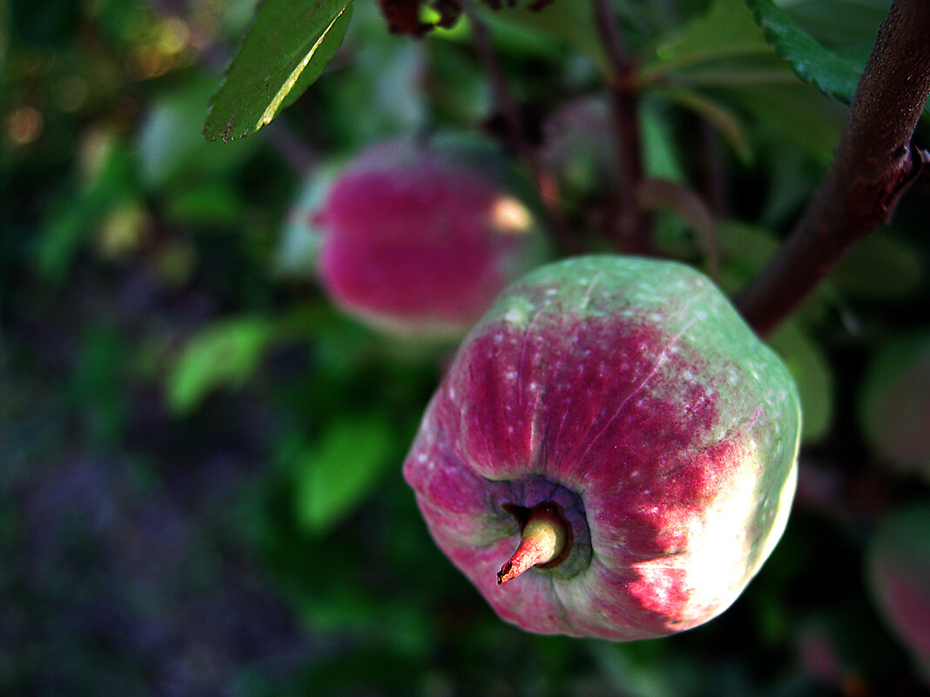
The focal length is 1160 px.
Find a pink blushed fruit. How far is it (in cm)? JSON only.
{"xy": [610, 451], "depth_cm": 13.7}
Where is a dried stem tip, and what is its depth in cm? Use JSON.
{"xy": [536, 543], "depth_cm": 13.4}
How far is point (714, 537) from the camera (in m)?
0.135
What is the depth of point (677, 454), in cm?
13.5
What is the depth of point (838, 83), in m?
0.143
